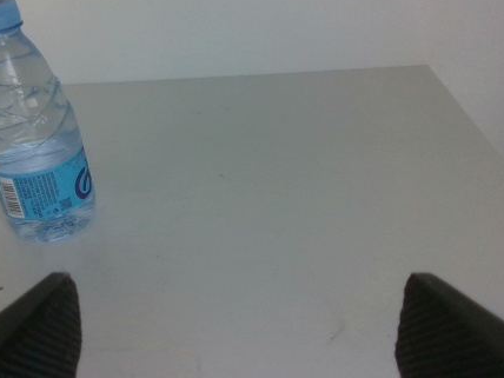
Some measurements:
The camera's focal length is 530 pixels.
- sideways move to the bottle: 12.6 cm left
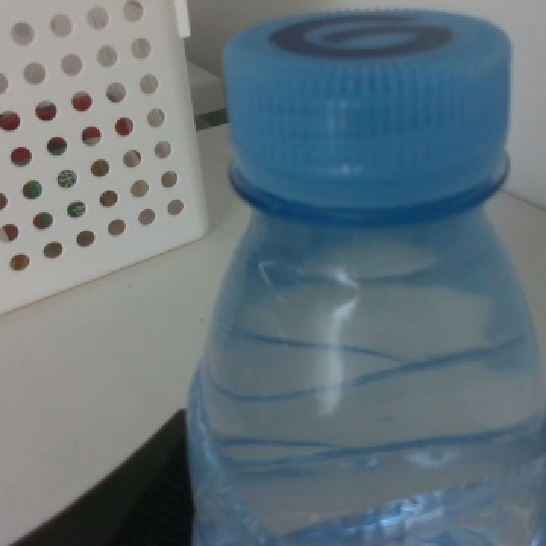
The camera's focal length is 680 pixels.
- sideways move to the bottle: 0.8 cm right
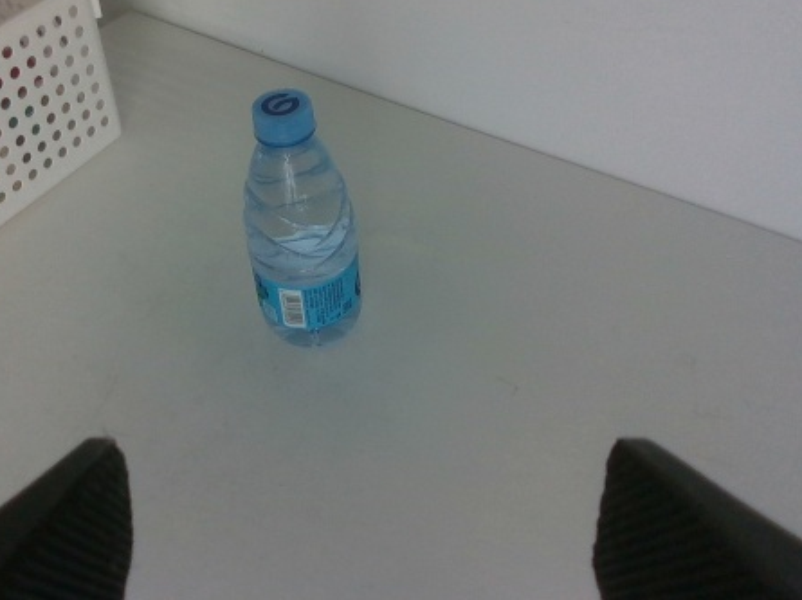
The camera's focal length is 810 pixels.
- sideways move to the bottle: 2.1 cm left
